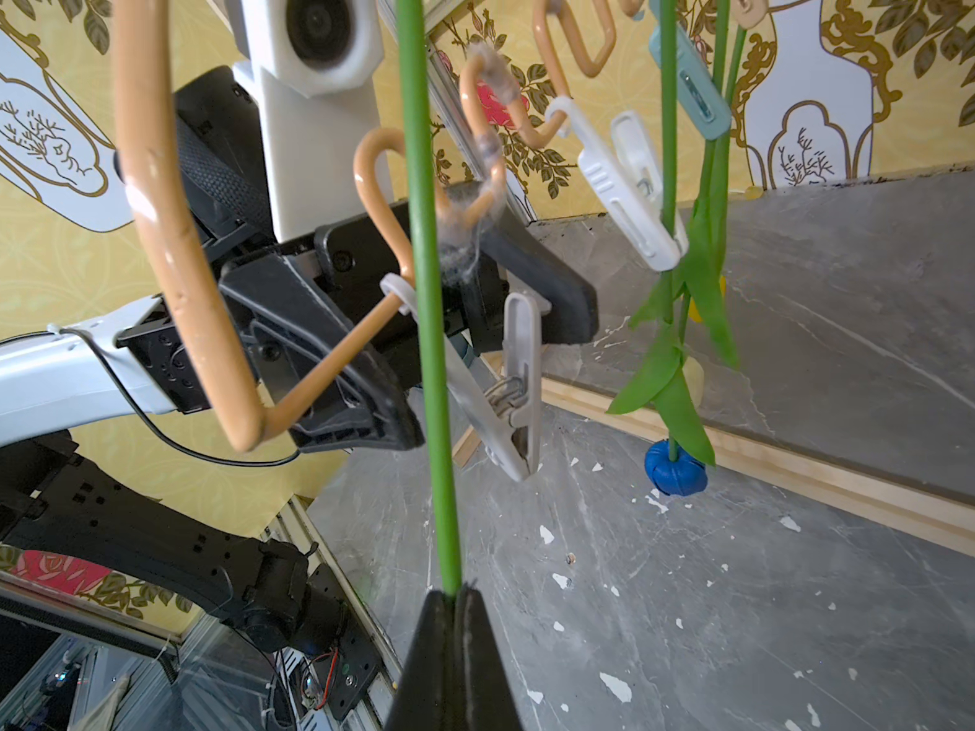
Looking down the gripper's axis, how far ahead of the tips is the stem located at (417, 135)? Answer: Counting only the direction the gripper points, the stem located at (417, 135) is ahead of the jaw tips by 2.0 cm.
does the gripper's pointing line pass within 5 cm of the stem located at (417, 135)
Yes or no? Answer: no
